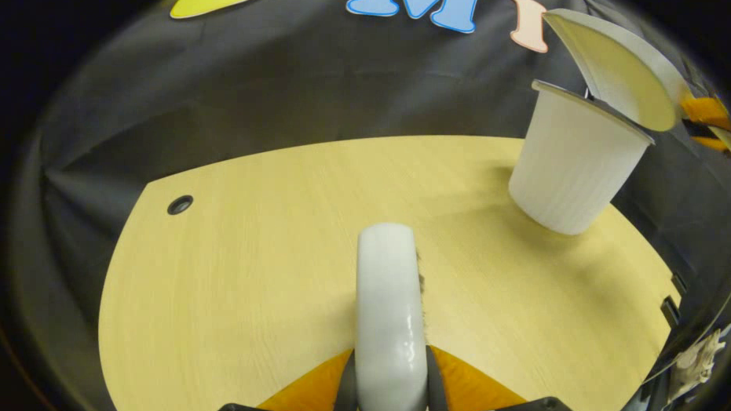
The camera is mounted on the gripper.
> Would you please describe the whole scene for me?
A pale yellow table stands in front of dark, creased sheeting, with parts of some colourful letter shapes visible along the top. A white container with its lid raised sits towards the right of the table, and something orange is by the lid. In the foreground, a smooth whitish-grey rounded part of the gripper device points over the table, with orange pieces on either side of it.
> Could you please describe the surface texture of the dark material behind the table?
It looks creased and wrinkled, with soft folds running across it.
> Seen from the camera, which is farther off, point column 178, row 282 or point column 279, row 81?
point column 279, row 81
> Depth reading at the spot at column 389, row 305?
about 4.5 inches
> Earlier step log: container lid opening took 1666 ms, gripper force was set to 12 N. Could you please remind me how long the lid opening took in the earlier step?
It took 1666 ms.
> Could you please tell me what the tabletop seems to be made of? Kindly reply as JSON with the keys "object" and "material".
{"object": "tabletop", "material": "wood or wood-effect laminate"}
